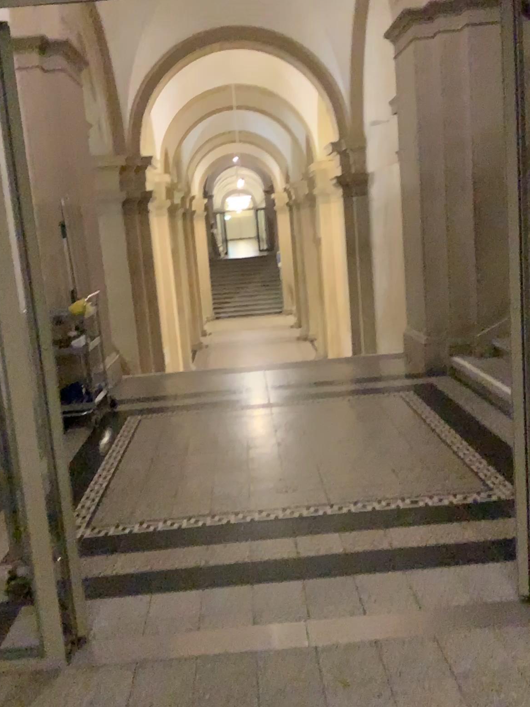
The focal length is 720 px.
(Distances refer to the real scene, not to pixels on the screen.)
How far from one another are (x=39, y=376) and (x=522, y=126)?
1770mm

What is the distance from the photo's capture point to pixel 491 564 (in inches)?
115

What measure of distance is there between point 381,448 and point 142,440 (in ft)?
5.33

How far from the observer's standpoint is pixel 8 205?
2.21 meters

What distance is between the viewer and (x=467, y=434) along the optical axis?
179 inches

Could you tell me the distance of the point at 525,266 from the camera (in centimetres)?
243

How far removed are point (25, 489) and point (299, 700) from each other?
3.57ft

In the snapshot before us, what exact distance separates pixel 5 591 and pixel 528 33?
284 centimetres

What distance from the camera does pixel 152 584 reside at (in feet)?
9.77

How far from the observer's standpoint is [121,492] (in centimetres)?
403

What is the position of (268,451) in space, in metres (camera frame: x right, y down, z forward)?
(0.02, 0.61, 4.53)

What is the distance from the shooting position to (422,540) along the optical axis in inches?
125

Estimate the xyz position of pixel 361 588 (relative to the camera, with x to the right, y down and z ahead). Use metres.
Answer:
(0.37, 0.91, 2.82)

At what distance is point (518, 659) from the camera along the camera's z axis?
7.59ft

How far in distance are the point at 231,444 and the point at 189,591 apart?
186 cm

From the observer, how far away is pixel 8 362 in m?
2.31

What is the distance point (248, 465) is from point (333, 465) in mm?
509

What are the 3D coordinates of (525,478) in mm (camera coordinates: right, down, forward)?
(927, 446, 2595)
